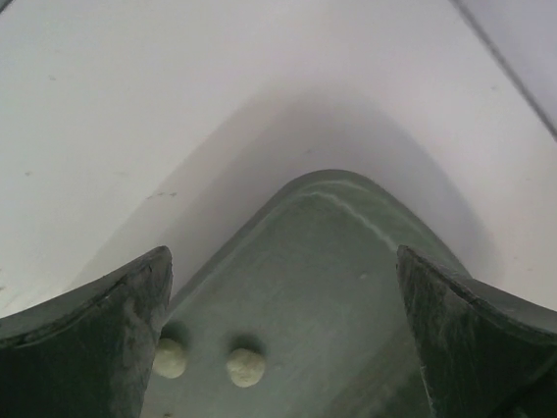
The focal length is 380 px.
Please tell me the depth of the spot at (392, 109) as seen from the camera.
344mm

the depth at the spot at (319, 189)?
335mm

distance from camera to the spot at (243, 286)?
345mm

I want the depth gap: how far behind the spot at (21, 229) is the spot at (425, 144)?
47mm

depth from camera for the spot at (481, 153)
366mm

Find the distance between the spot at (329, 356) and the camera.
370mm

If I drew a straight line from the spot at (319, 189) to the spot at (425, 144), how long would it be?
113mm

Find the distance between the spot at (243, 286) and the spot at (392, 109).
209mm

